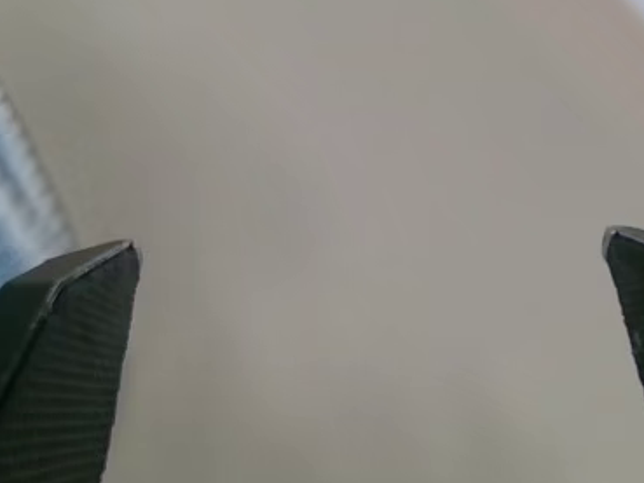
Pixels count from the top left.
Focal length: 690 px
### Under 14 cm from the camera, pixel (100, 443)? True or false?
True

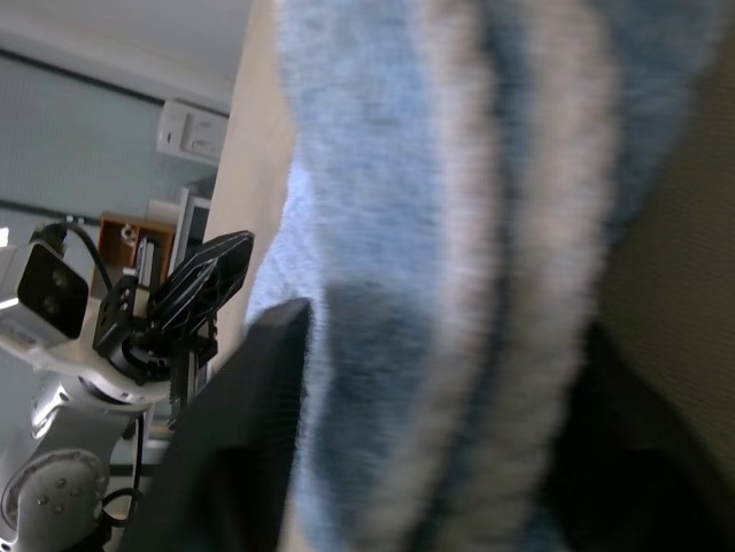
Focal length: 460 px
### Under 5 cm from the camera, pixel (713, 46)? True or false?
False

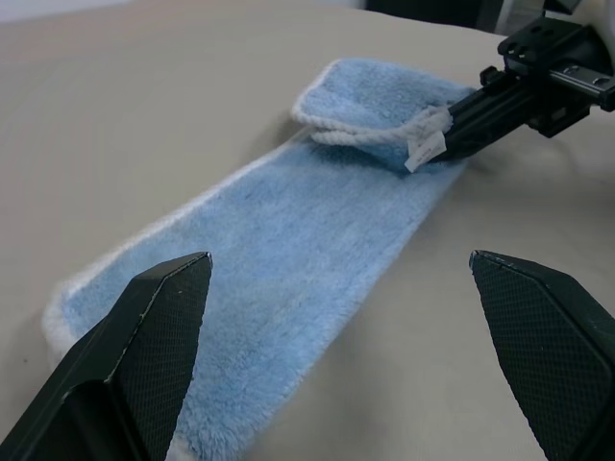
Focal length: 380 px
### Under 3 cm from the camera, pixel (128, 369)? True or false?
False

